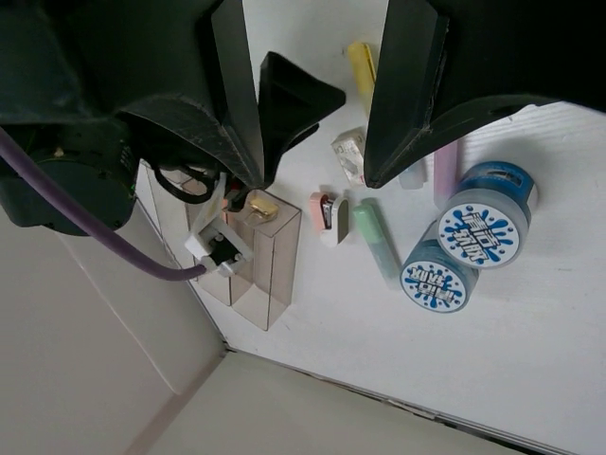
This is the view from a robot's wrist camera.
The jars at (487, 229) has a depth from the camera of twenty-seven centimetres.
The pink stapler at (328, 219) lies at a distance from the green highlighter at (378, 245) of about seven centimetres.
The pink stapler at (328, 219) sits forty-four centimetres from the camera.
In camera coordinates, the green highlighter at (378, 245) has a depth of forty-two centimetres.
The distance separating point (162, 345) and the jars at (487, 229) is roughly seventy-nine centimetres.
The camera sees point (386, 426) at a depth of sixty centimetres.
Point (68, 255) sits seventy-two centimetres from the camera.
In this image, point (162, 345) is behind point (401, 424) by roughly twenty-six centimetres.
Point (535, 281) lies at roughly thirty-five centimetres from the camera.
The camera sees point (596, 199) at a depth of twenty-eight centimetres.
